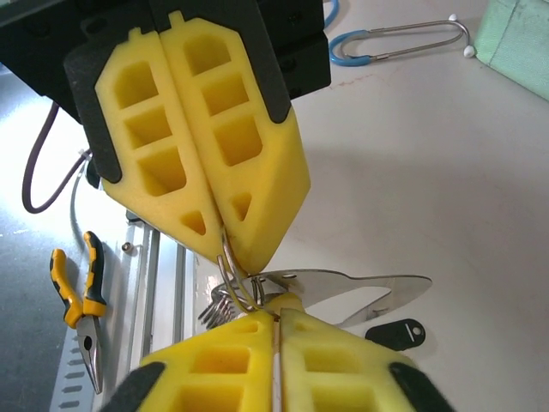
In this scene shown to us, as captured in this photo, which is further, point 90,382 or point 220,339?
point 90,382

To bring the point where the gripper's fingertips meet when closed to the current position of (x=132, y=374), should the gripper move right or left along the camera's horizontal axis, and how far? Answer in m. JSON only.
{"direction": "left", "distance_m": 0.027}

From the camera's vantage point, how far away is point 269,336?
0.075 m

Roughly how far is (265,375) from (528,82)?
451 mm

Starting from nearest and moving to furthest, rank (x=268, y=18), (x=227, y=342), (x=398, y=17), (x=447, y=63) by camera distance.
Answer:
(x=227, y=342) < (x=268, y=18) < (x=447, y=63) < (x=398, y=17)

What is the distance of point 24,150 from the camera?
18.76 inches

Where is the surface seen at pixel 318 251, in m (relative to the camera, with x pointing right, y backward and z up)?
(0.044, -0.321, -0.044)

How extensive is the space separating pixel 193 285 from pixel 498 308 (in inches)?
10.45

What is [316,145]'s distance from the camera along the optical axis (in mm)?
389

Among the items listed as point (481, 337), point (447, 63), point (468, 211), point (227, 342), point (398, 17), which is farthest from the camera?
point (398, 17)

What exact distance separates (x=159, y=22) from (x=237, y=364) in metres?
0.086

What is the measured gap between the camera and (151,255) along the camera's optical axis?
350mm

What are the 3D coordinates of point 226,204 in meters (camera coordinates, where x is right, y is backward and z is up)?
(-0.011, -0.080, 0.000)

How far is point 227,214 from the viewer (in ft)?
0.261

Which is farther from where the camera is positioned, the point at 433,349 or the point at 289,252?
the point at 289,252

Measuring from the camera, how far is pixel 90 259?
33.8 cm

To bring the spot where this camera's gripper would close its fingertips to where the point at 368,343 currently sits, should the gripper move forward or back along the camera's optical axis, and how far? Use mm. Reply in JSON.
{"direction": "back", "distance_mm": 23}

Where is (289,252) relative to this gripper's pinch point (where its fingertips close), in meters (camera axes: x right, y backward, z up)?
(0.015, -0.233, -0.012)

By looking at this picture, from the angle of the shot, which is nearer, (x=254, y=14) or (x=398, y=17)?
(x=254, y=14)

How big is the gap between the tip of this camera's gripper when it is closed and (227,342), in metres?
0.025

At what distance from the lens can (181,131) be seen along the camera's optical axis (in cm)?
8.1

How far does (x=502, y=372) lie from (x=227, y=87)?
0.945 feet

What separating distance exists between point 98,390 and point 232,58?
0.991 feet

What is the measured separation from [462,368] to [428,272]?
0.077 m

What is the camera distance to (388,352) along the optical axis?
0.222ft

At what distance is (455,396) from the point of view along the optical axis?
0.803ft

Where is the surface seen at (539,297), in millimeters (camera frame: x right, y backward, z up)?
(215, -269, -74)
